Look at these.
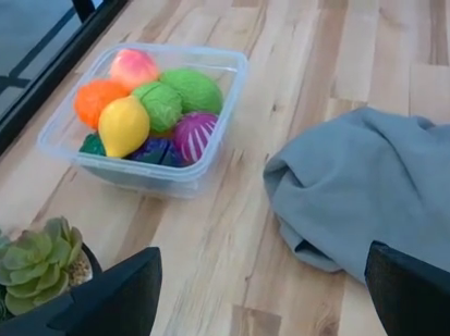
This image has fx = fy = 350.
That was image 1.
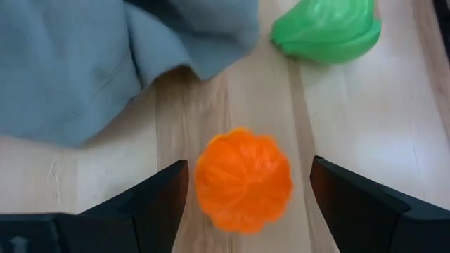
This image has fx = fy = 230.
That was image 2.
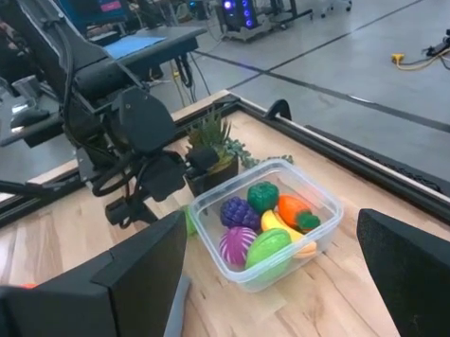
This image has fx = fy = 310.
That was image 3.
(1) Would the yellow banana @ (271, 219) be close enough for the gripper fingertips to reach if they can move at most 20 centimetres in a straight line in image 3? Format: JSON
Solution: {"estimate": false}
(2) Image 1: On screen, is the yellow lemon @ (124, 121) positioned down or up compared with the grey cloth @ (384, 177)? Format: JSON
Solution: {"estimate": "up"}
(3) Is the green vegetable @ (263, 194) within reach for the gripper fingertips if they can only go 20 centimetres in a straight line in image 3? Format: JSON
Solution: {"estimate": false}
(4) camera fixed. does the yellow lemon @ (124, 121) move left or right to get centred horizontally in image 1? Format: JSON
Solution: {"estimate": "right"}
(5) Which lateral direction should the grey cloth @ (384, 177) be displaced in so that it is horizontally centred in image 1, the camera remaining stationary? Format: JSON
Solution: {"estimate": "left"}
